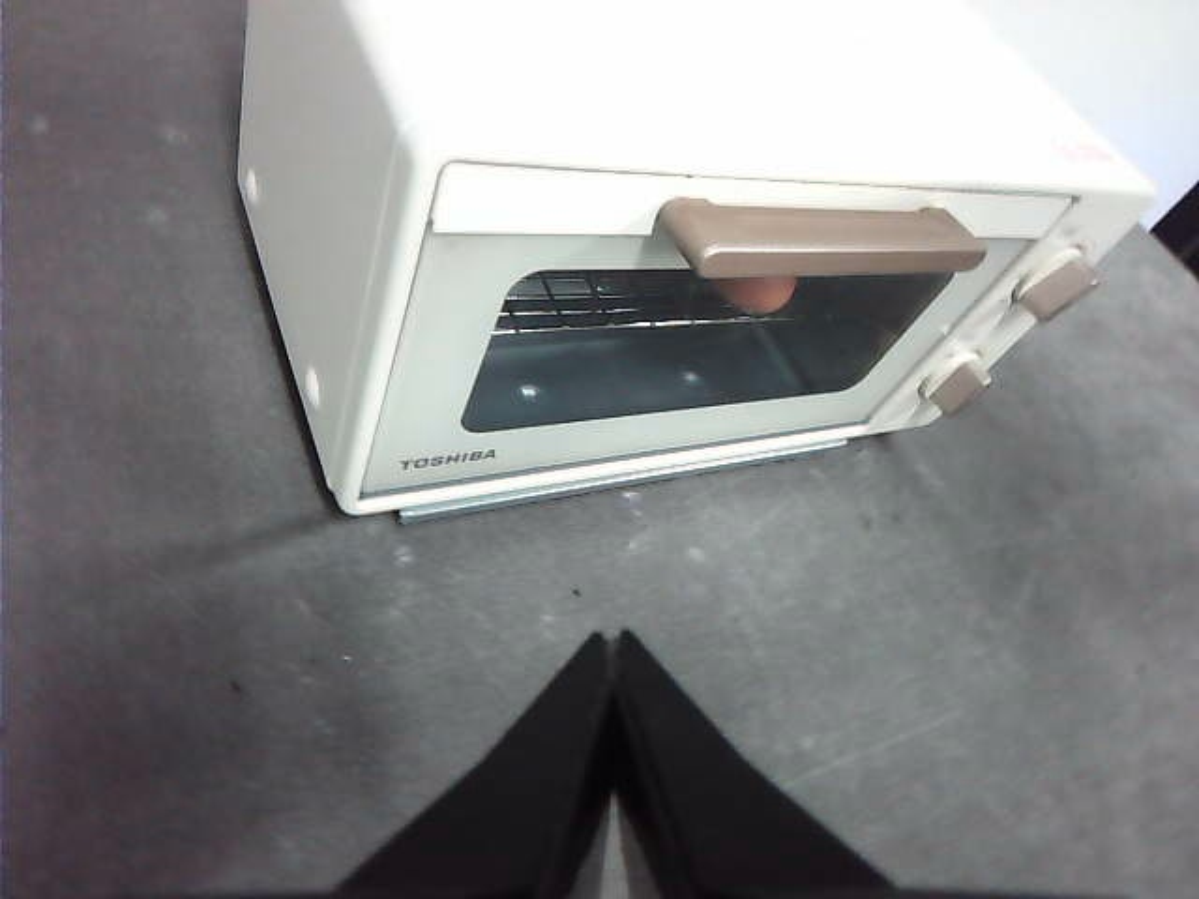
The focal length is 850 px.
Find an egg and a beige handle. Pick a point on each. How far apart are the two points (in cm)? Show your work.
Egg: pixel (757, 294), depth ≈ 34.4 cm
Beige handle: pixel (819, 238), depth ≈ 28.5 cm
Offset in the image plane ≈ 1.3 cm
Depth offset = 34.4 - 28.5 = 5.9 cm
Total distance = √(offset in the image plane² + depth offset²) = √(1.3² + 5.9²) = 6.0 cm
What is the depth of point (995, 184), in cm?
33.3
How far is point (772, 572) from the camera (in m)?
0.445
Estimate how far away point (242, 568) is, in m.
0.345
